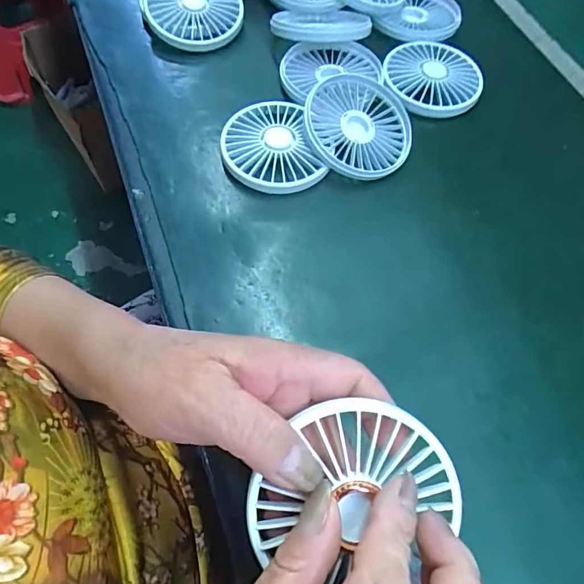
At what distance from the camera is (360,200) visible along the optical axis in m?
0.353

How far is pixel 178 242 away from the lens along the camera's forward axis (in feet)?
1.049

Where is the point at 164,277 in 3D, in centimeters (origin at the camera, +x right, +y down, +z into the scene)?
(-8.7, -1.0, 30.7)

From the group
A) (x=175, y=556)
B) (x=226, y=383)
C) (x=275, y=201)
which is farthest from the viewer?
(x=275, y=201)

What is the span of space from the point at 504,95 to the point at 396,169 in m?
0.151

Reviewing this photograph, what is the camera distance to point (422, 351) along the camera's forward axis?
29.6 centimetres

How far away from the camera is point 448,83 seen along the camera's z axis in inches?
15.71

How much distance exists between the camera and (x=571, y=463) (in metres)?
0.263

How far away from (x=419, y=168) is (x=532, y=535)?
10.41 inches

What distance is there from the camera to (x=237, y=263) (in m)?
0.311

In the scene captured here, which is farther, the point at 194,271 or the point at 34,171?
the point at 34,171

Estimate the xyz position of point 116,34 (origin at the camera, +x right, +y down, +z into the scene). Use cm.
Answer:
(-15.4, -22.6, 39.7)

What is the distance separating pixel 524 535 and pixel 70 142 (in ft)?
3.776

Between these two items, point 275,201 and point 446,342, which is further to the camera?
point 275,201

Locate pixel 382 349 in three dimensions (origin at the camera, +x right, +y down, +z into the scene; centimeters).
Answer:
(6.0, 3.9, 29.9)

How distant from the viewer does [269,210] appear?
13.19 inches

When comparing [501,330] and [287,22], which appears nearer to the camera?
[501,330]

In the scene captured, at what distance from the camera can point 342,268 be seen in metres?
0.318

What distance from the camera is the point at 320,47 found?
0.420 meters

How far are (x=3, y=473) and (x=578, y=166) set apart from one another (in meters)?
0.453

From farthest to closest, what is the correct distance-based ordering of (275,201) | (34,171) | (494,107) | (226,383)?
(34,171) > (494,107) > (275,201) > (226,383)

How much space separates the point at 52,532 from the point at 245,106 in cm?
31.9

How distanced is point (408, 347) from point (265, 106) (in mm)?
229
